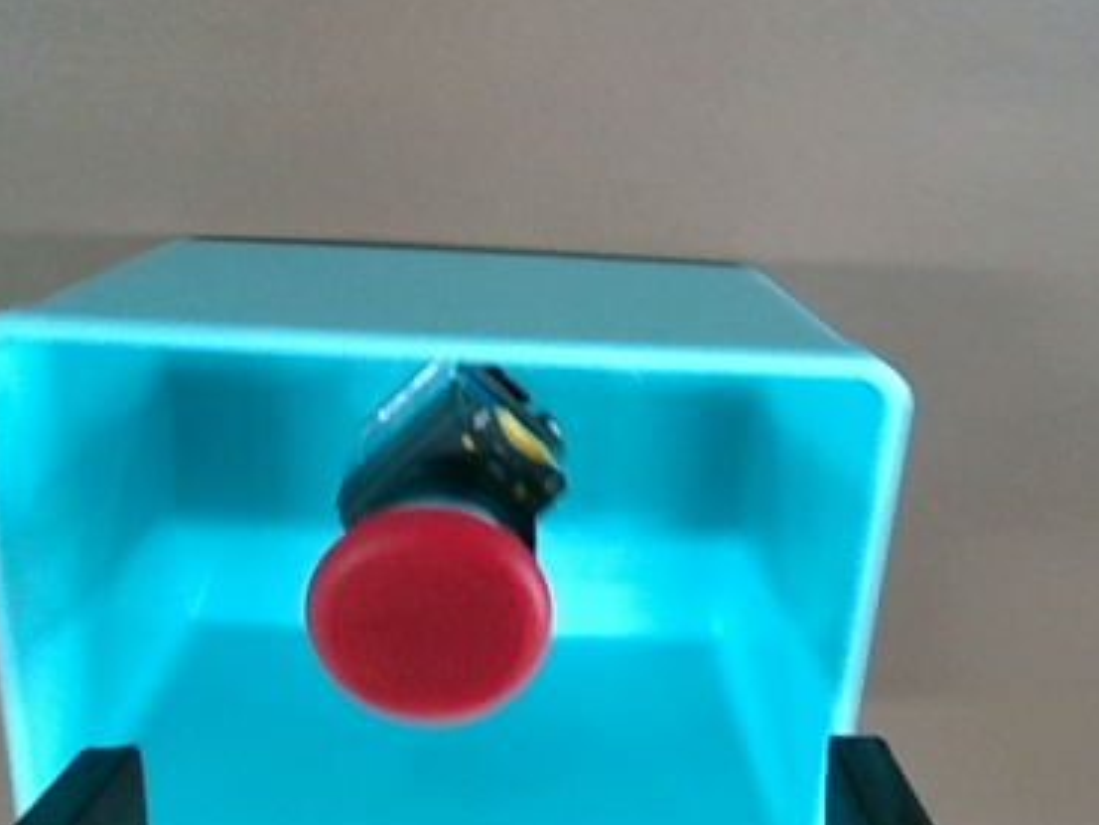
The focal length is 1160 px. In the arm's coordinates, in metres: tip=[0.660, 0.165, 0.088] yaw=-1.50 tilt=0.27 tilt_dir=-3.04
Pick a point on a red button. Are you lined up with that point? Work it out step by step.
Red button: at (427, 603)
Where the gripper would land: (498, 692)
Error right in the image ≈ -0.011 m
Error up in the image ≈ 0.017 m
Image right, in the arm's axes = (cos(yaw), sin(yaw)) = (cos(-1.50), sin(-1.50)) = (0.071, -0.997)
Image up, in the arm's axes = (-sin(yaw), cos(yaw)) = (0.997, 0.071)
Move = error right · image right + error up · image up = -0.011 · (0.071, -0.997) + 0.017 · (0.997, 0.071) = (0.016, 0.012) m
Target = tip + move = (0.660, 0.165) + (0.016, 0.012) = (0.676, 0.177) m
Length of the move = √(0.016² + 0.012²) = 0.02000 m
Lined up (within 0.02 m)? 0.02000 ≥ 0.02, so no
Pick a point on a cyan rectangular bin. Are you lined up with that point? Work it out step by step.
Cyan rectangular bin: at (162, 418)
Where the gripper would land: (498, 692)
Error right in the image ≈ -0.075 m
Error up in the image ≈ 0.014 m
Image right, in the arm's axes = (cos(yaw), sin(yaw)) = (cos(-1.50), sin(-1.50)) = (0.071, -0.997)
Image up, in the arm's axes = (-sin(yaw), cos(yaw)) = (0.997, 0.071)
Move = error right · image right + error up · image up = -0.075 · (0.071, -0.997) + 0.014 · (0.997, 0.071) = (0.009, 0.076) m
Target = tip + move = (0.660, 0.165) + (0.009, 0.076) = (0.669, 0.241) m
Length of the move = √(0.009² + 0.076²) = 0.077 m
Lined up (within 0.02 m)? 0.077 ≥ 0.02, so no
